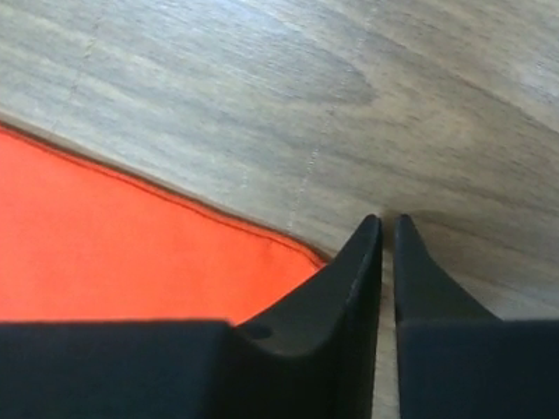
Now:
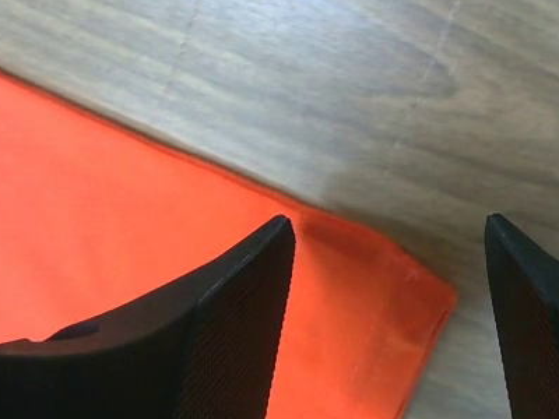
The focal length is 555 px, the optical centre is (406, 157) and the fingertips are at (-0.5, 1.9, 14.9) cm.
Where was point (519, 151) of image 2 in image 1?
[437, 158]
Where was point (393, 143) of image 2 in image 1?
[311, 150]
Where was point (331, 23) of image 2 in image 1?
[246, 27]
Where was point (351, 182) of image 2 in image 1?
[269, 190]
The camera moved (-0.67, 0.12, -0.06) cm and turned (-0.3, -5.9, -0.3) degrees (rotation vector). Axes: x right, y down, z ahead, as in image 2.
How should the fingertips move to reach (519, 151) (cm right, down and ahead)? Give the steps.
In image 1: (437, 158)
Lens distortion: small
Without the rotation = (437, 158) rotated by (0.3, 5.9, 0.3) degrees = (495, 155)
Disparity in x = 495 - 519 = -24 px
Pixels from centre = 495 - 406 = 89 px
Depth = (focal length * move right - pixels from centre * move ahead) / disparity = (555 * (-0.67) - 89 * (-0.06)) / (-24) = (-371.85 - (-5.34)) / (-24) = -366.51 / (-24) = 15.3 cm
Right of the camera = (x - centre x) * depth / focal length = (519 - 406) * 15.3 / 555 = 3.1 cm
Down from the camera = (y - centre y) * depth / focal length = (151 - 157) * 15.3 / 555 = -0.2 cm
Offset = (right, down, depth) - fingertips = (3.1, -0.2, 15.3) - (-0.5, 1.9, 14.9) = (3.6, -2.1, 0.4) cm
Between the fingers? no
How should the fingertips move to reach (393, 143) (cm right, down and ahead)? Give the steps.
In image 1: (311, 150)
Lens distortion: small
Without the rotation = (311, 150) rotated by (0.3, 5.9, 0.3) degrees = (369, 147)
Disparity in x = 369 - 393 = -24 px
Pixels from centre = 369 - 406 = -37 px
Depth = (focal length * move right - pixels from centre * move ahead) / disparity = (555 * (-0.67) - (-37) * (-0.06)) / (-24) = (-371.85 - 2.22) / (-24) = -374.07 / (-24) = 15.6 cm
Right of the camera = (x - centre x) * depth / focal length = (393 - 406) * 15.6 / 555 = -0.4 cm
Down from the camera = (y - centre y) * depth / focal length = (143 - 157) * 15.6 / 555 = -0.4 cm
Offset = (right, down, depth) - fingertips = (-0.4, -0.4, 15.6) - (-0.5, 1.9, 14.9) = (0.1, -2.3, 0.7) cm
Between the fingers? no
